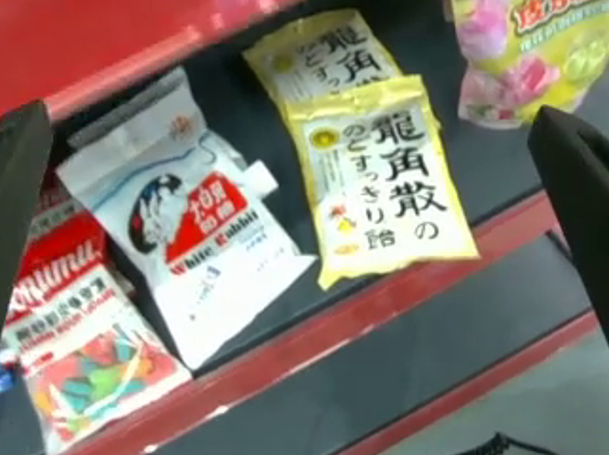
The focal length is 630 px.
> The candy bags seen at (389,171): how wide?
About 12.3 centimetres
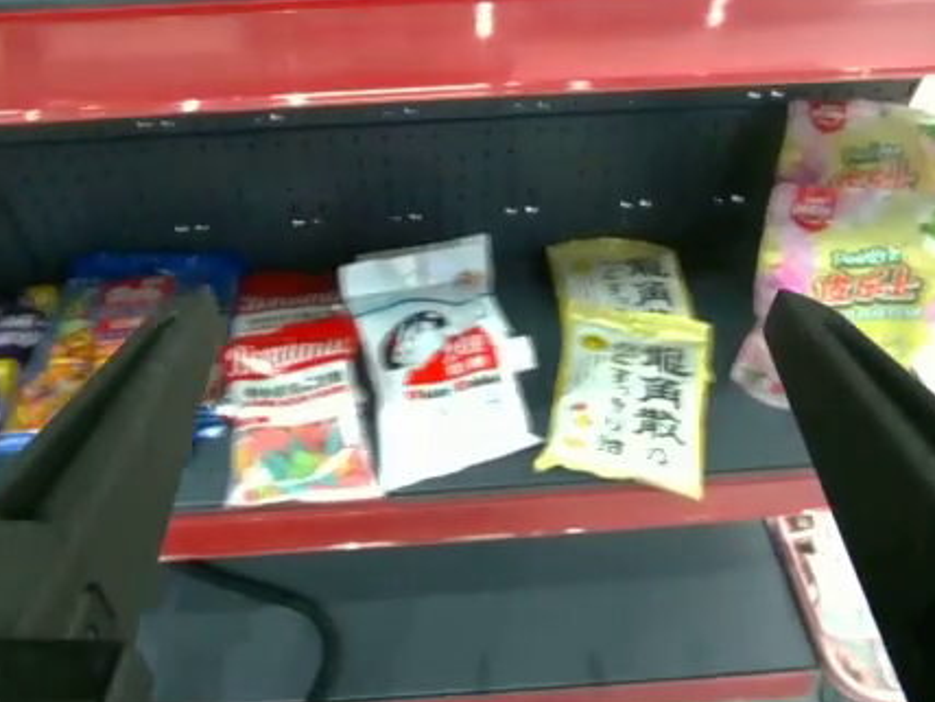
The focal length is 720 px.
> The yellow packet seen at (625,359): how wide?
About 12.8 centimetres
